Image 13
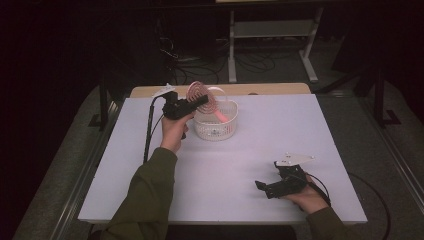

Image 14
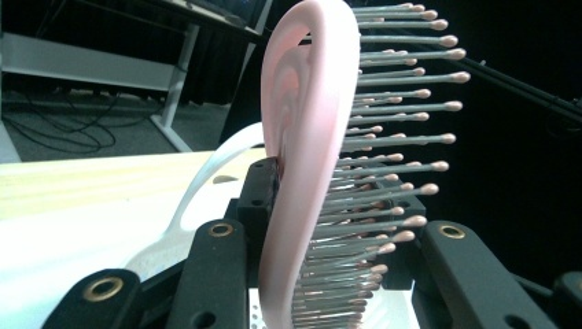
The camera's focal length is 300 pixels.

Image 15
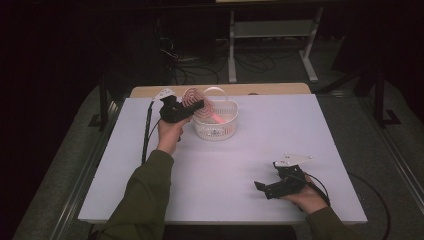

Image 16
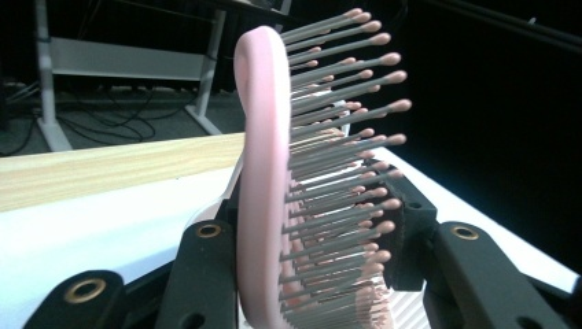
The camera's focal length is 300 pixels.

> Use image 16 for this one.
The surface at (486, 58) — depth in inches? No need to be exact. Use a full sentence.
The surface at (486, 58) appears at a camera distance of 40 in.
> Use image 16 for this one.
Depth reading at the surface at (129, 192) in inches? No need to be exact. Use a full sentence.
The surface at (129, 192) lies at roughly 10 in from the camera.
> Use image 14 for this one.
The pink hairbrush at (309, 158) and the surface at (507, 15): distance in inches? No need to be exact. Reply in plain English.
Straight-line distance, the pink hairbrush at (309, 158) to the surface at (507, 15): 52 in.
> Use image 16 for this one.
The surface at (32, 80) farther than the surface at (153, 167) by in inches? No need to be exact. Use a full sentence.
From the camera, the surface at (32, 80) is more distant than the surface at (153, 167) by 43 in.
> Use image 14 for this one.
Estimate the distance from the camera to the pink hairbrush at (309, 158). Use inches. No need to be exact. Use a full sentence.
The pink hairbrush at (309, 158) appears at a camera distance of 2 in.
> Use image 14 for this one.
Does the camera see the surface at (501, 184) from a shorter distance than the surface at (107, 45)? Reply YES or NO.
YES
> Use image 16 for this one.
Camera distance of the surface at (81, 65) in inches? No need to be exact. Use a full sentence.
From the lens, the surface at (81, 65) is about 50 in away.
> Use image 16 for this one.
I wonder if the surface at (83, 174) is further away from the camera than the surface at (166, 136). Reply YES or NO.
NO
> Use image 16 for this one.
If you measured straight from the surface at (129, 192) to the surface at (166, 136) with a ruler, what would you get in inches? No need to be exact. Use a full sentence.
Taking depth into account, the surface at (129, 192) and the surface at (166, 136) are 55 in apart.
